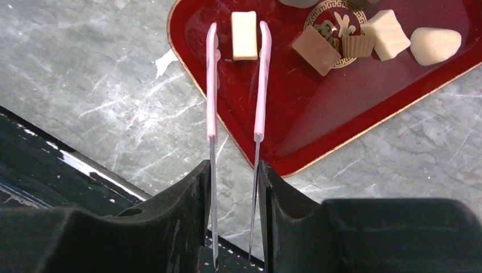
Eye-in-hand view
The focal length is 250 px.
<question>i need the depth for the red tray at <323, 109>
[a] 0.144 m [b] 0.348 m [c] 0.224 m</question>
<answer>[c] 0.224 m</answer>
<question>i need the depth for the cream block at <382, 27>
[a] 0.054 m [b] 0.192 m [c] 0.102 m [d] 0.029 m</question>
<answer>[b] 0.192 m</answer>
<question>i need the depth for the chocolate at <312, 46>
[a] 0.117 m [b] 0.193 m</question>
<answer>[b] 0.193 m</answer>
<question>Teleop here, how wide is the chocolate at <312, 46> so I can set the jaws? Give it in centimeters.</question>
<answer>2.1 cm.</answer>
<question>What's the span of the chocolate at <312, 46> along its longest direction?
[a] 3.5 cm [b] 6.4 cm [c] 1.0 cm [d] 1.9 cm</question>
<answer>[a] 3.5 cm</answer>
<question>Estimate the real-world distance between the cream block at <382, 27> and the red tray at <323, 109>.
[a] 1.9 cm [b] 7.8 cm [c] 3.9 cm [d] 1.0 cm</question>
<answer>[b] 7.8 cm</answer>
